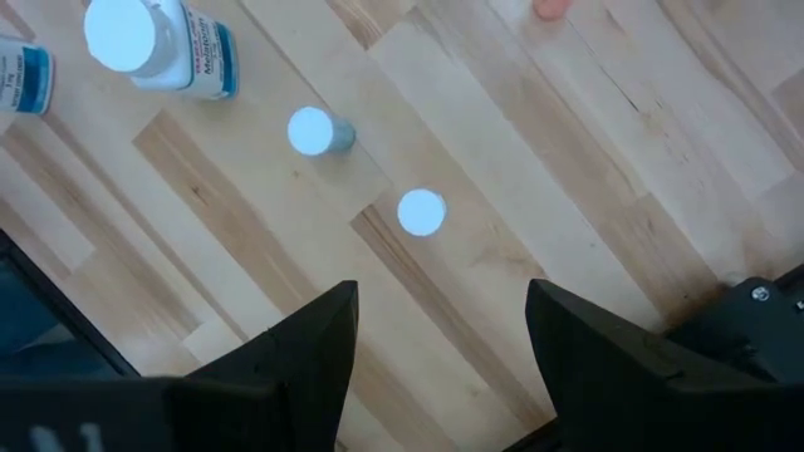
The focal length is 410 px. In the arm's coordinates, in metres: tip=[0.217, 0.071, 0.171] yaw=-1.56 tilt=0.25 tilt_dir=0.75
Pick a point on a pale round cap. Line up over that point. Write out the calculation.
Pale round cap: at (422, 206)
Spot straight below the gripper: (468, 212)
Error right in the picture ~ -0.024 m
Error up in the picture ~ 0.011 m
Picture right, in the arm's axes = (cos(yaw), sin(yaw)) = (cos(-1.56), sin(-1.56)) = (0.011, -1.000)
Picture up, in the arm's axes = (-sin(yaw), cos(yaw)) = (1.000, 0.011)
Move = error right * picture right + error up * picture up = -0.024 * (0.011, -1.000) + 0.011 * (1.000, 0.011) = (0.011, 0.024) m
Target = tip + move = (0.217, 0.071) + (0.011, 0.024) = (0.228, 0.095) m
Distance to move = sqrt(0.011**2 + 0.024**2) = 0.026 m
Already lined up (within 0.02 m)? 0.026 >= 0.02, so no
